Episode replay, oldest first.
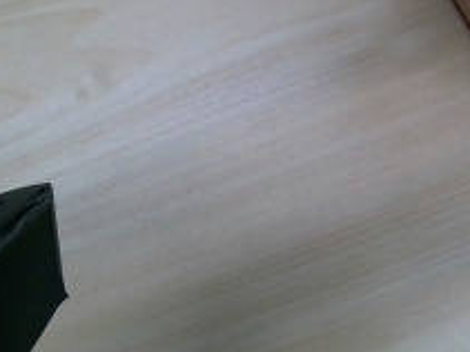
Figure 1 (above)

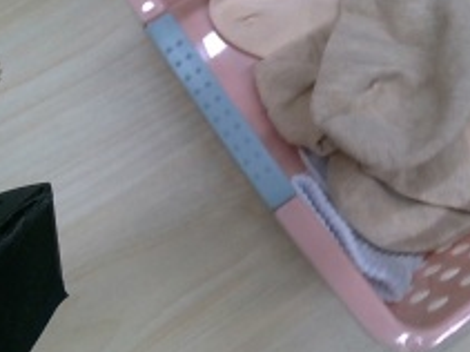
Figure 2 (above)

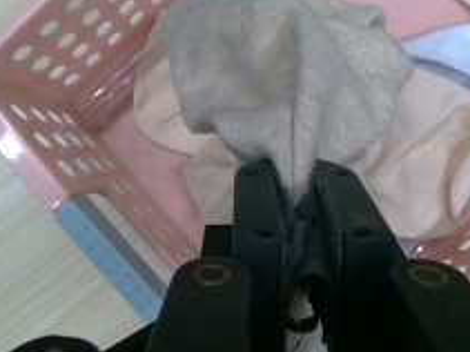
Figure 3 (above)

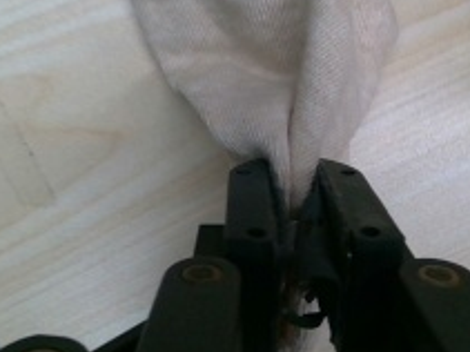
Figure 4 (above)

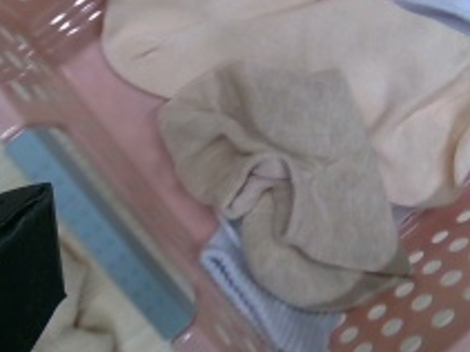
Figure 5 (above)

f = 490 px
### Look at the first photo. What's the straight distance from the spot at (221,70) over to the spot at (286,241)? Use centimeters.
Close to 5.9 centimeters.

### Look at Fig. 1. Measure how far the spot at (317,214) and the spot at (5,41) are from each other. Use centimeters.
Straight line: 11.7 centimeters.

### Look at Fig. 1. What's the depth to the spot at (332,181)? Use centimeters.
I'd estimate 14.9 centimeters.

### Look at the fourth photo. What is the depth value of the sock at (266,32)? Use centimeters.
It's roughly 10.3 centimeters from the lens.

